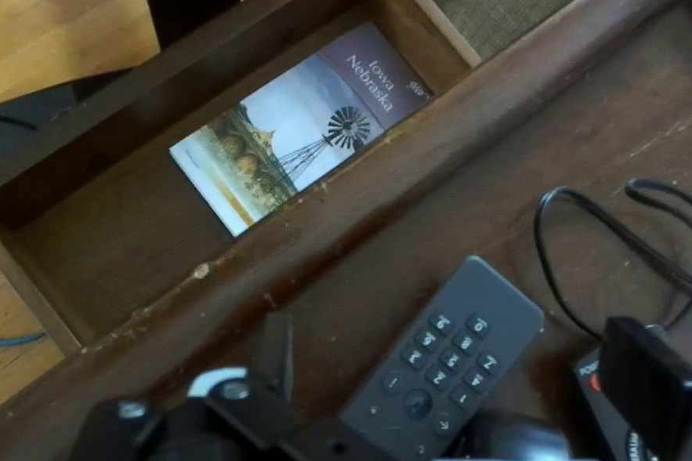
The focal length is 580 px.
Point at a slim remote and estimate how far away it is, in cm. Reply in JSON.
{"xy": [472, 331], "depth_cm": 24.8}
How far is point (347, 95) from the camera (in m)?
0.499
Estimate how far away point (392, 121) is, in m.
0.499
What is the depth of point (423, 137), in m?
0.264
